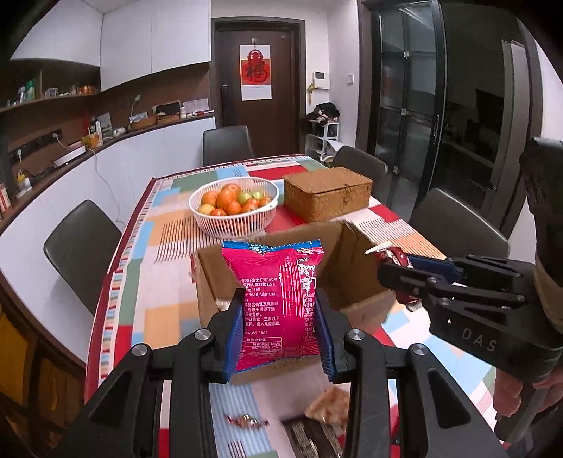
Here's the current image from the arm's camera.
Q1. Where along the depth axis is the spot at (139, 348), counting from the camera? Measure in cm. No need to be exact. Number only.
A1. 6

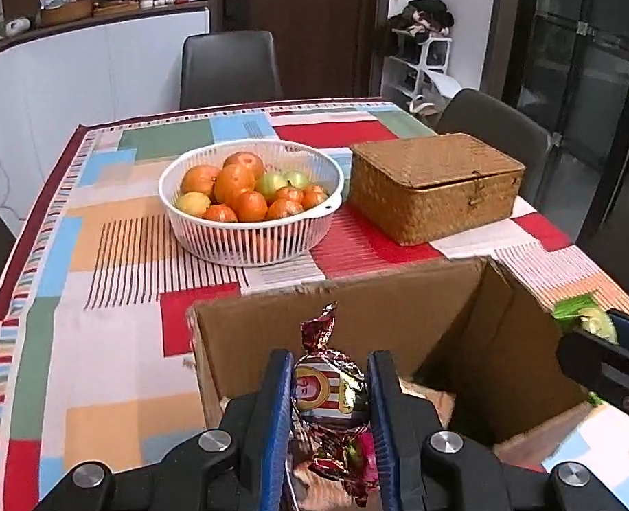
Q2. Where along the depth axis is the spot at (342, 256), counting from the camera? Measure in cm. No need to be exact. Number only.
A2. 56

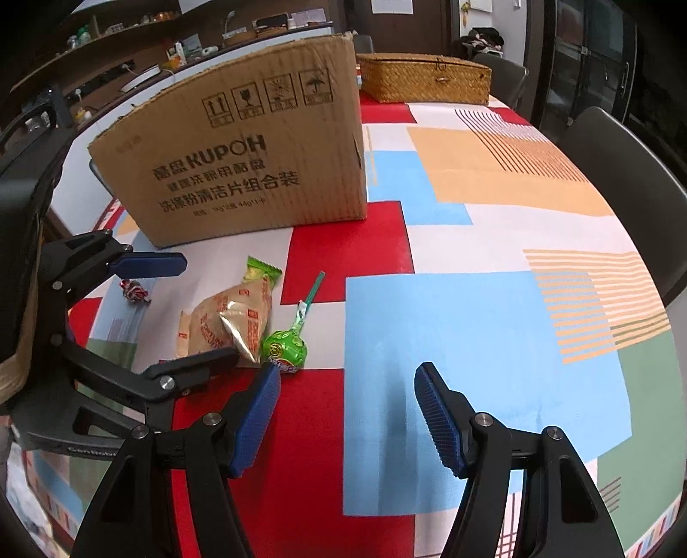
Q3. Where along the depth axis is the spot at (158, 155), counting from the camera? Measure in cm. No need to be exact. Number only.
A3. 14

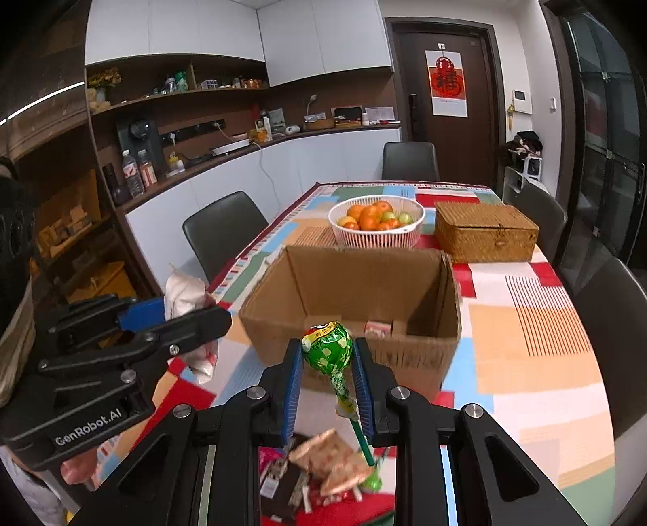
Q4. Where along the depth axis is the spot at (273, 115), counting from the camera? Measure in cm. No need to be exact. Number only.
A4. 203

